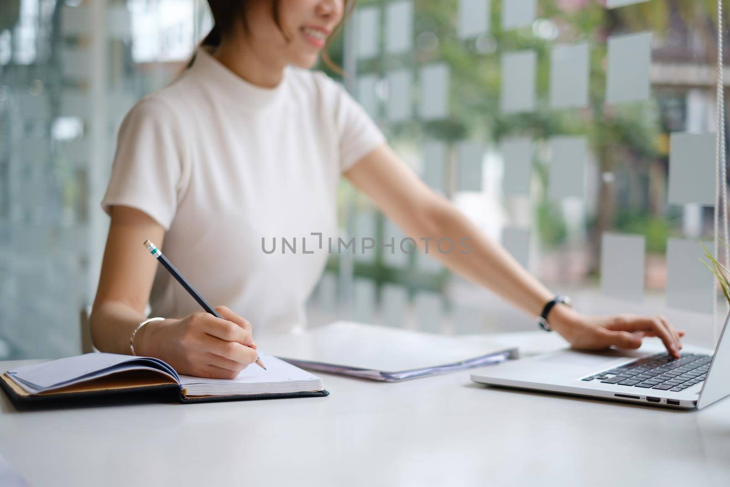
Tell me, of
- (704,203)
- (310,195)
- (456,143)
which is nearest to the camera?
(704,203)

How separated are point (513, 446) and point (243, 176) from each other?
0.77 m

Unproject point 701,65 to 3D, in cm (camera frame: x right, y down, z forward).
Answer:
(68, -36, 133)

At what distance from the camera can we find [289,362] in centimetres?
87

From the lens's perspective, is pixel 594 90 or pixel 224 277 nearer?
pixel 224 277

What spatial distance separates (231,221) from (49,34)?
1.38 meters

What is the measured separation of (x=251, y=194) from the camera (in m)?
1.18

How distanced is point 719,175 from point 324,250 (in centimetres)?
71

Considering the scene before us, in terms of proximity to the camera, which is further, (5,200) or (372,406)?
(5,200)

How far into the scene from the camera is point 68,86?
2123 millimetres

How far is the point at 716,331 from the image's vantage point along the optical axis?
107cm

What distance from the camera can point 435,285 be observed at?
2.50 metres

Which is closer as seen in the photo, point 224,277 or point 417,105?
point 224,277

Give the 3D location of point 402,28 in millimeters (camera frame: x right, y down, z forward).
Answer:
(116, -671, 2045)

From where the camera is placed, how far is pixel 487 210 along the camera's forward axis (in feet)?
14.1

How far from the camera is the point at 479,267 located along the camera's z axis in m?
1.15

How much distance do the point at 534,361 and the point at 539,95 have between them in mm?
4928

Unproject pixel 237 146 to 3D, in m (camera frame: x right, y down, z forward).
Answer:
(-0.23, -0.17, 1.18)

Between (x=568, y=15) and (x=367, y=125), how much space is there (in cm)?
462

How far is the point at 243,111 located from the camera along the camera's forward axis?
47.6 inches

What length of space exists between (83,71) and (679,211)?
1.82 meters

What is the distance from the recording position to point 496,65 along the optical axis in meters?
5.43

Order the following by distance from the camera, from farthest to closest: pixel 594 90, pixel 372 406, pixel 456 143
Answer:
pixel 594 90
pixel 456 143
pixel 372 406
